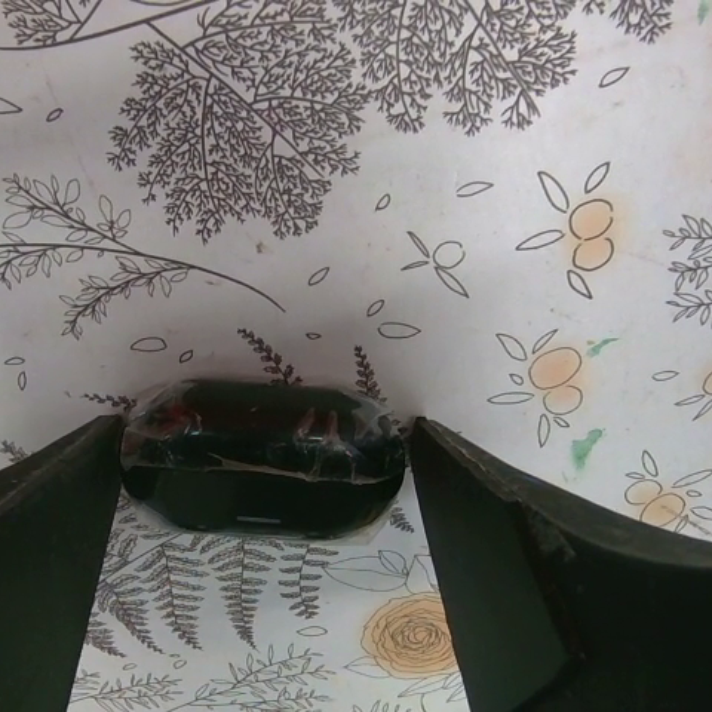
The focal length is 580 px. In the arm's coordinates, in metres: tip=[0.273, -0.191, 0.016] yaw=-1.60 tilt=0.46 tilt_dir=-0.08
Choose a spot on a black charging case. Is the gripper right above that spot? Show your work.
Black charging case: at (220, 456)
Spot straight below the gripper: (267, 431)
Offset right in the picture ≈ -0.010 m
Offset up in the picture ≈ 0.008 m (measured in the arm's xy plane; from this camera angle, the point appears below the landing spot)
Picture right, in the arm's axes = (cos(yaw), sin(yaw)) = (cos(-1.60), sin(-1.60)) = (-0.029, -1.000)
Picture up, in the arm's axes = (-sin(yaw), cos(yaw)) = (1.000, -0.029)
Move = offset right × picture right + offset up × picture up = -0.010 × (-0.029, -1.000) + 0.008 × (1.000, -0.029) = (0.008, 0.010) m
Target = tip + move = (0.273, -0.191) + (0.008, 0.010) = (0.281, -0.181) m
Distance to move = √(0.008² + 0.010²) = 0.013 m
Lined up (within 0.02 m)? 0.013 < 0.02, so yes
